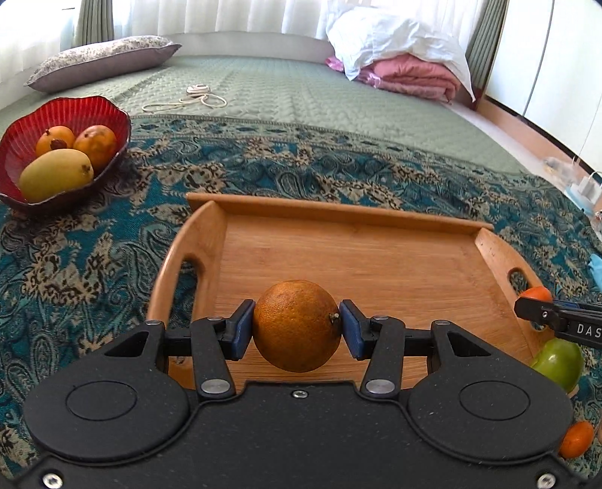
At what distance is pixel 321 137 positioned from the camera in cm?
47.4

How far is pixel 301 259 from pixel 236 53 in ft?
4.710

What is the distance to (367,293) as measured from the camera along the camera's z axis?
224 millimetres

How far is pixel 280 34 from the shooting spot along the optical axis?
1.191m

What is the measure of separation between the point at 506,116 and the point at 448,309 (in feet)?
4.858

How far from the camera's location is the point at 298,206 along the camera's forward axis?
27.0 centimetres

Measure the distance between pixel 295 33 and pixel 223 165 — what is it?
4.180 feet

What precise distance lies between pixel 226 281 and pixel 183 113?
0.438m

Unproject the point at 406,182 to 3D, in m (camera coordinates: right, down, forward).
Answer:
(0.163, -0.082, 0.403)

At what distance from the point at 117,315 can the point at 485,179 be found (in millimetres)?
658

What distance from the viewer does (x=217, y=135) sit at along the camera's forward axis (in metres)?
0.419

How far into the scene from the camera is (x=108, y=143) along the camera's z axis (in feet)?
0.943

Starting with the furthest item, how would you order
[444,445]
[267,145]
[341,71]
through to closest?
1. [341,71]
2. [267,145]
3. [444,445]

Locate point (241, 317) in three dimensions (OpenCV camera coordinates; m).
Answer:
(-0.026, 0.036, 0.119)

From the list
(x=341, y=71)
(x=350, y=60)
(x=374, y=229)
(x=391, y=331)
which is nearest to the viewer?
(x=391, y=331)

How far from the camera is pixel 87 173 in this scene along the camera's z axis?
24.4cm

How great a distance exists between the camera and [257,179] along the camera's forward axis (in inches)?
13.02

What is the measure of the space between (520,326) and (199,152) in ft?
1.470

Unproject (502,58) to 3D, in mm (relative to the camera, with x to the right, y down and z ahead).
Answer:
(1138, -997, 1023)

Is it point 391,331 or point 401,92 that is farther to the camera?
point 401,92

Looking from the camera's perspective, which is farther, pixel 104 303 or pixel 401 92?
pixel 401 92

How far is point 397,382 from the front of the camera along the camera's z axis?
61 mm

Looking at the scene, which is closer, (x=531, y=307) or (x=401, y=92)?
(x=531, y=307)
